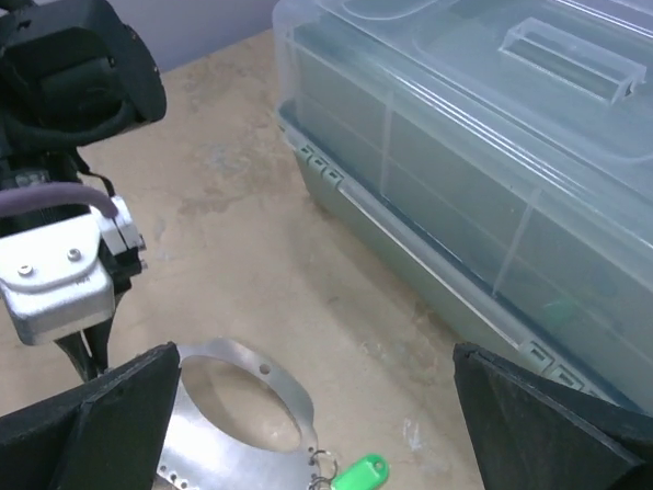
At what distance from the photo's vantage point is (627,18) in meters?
0.297

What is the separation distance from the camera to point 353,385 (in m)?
0.397

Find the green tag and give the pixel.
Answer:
[358, 480]

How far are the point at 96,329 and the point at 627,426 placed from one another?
0.306 m

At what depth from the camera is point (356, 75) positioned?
31.6 cm

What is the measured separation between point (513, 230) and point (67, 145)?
0.823 ft

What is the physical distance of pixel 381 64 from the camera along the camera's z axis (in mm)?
304

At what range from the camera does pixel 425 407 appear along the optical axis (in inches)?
14.96

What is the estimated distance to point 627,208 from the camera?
0.697 ft

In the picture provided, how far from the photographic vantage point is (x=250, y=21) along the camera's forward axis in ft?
2.448

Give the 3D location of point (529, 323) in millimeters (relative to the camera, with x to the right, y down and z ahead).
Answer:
(123, 48, 288)

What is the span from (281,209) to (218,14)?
37.9 centimetres

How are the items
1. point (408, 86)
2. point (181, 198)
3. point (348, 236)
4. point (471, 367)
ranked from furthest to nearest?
point (181, 198), point (348, 236), point (408, 86), point (471, 367)

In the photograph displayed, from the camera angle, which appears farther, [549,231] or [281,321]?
[281,321]

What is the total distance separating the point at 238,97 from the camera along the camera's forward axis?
653 millimetres

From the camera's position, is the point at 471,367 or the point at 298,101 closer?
the point at 471,367

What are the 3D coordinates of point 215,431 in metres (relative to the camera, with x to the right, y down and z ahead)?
(-0.091, 0.151, 0.382)

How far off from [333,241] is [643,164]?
0.302 metres
